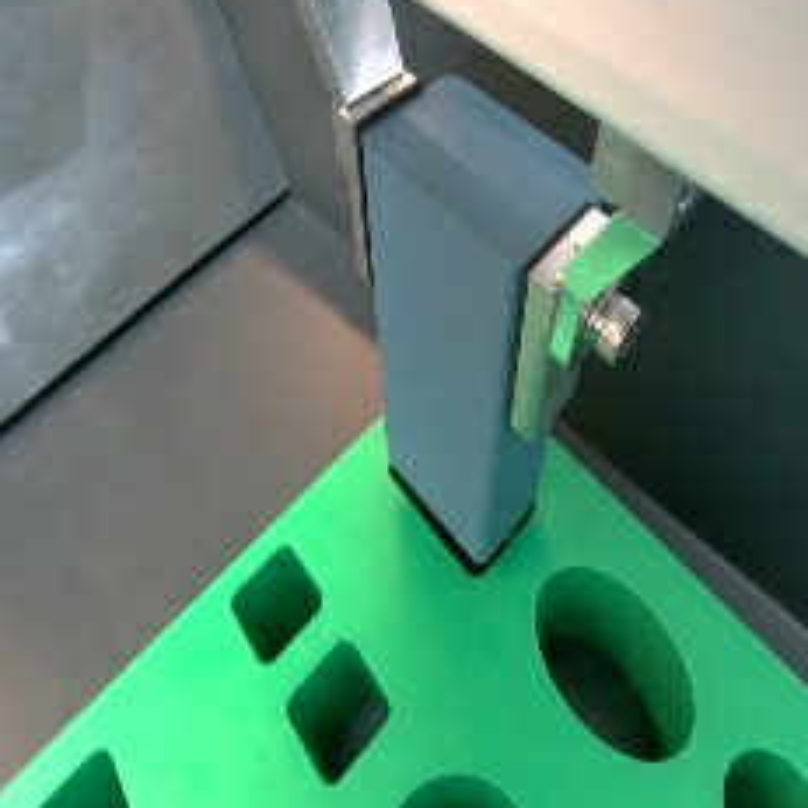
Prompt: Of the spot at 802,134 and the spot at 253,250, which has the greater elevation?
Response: spot at 802,134

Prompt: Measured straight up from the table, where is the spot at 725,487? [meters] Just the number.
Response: 0.022

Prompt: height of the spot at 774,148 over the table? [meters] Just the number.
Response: 0.189

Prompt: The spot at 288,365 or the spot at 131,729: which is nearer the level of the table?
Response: spot at 288,365

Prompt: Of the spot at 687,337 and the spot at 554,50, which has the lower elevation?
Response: spot at 687,337

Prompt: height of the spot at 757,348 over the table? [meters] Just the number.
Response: 0.068

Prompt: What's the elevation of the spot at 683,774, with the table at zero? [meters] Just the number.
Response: 0.049

